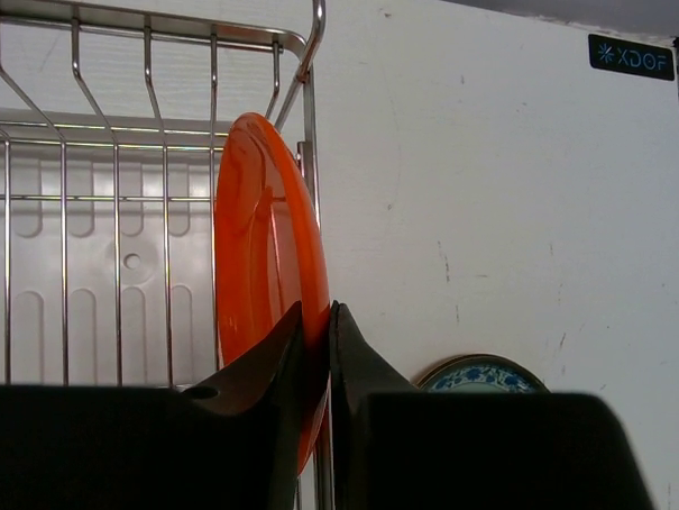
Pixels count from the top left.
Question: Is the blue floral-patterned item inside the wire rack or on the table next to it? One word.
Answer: Table

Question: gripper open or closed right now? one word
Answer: Closed

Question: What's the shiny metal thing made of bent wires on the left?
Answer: It's a wire dish rack.

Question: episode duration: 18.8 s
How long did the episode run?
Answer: The episode ran for 18.8 s.

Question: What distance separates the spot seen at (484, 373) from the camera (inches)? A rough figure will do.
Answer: 13 inches

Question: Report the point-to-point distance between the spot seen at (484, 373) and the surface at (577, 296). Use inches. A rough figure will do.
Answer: 5 inches

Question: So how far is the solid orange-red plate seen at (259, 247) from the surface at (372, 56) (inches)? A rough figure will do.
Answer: 9 inches

